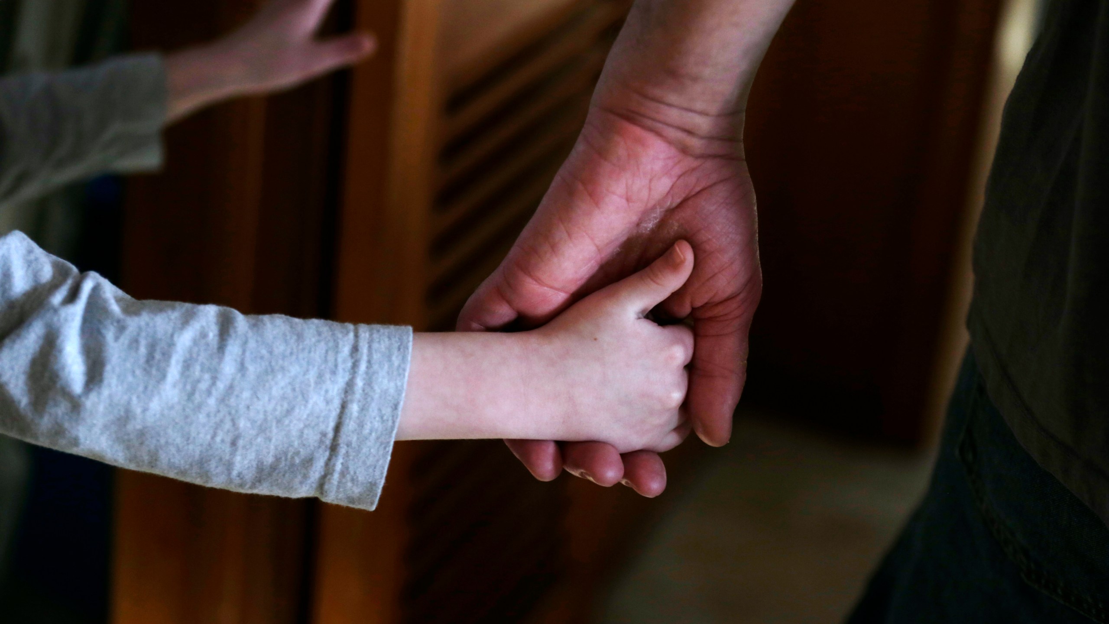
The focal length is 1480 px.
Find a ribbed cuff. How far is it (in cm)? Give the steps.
Pixel: (368, 417)
Edges: (348, 505), (388, 326)
Apparent size = √((388 − 348)² + (505 − 326)²) = 183 px
Actual size ≈ 7.6 cm
Depth = focal length × actual size ÷ apparent size = 1480 × 7.6 ÷ 183 = 61.5 cm
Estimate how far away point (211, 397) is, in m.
0.60
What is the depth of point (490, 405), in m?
0.65
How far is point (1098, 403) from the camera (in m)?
0.55
